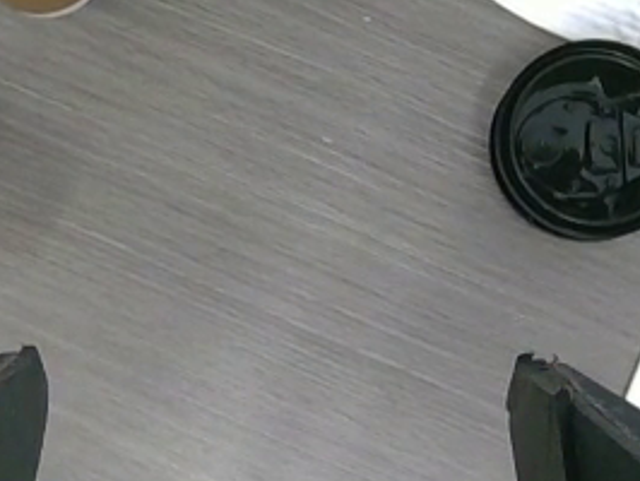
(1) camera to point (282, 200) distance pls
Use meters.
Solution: Close to 0.457 m.
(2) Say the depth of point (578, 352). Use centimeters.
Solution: Point (578, 352) sits about 44.7 cm away.
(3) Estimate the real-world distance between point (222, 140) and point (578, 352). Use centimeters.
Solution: Looks like 19.8 cm.
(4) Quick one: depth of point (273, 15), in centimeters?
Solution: About 46.9 cm.
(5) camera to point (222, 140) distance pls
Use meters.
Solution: Somewhere near 0.461 m.
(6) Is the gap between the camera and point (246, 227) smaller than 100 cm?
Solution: Yes.
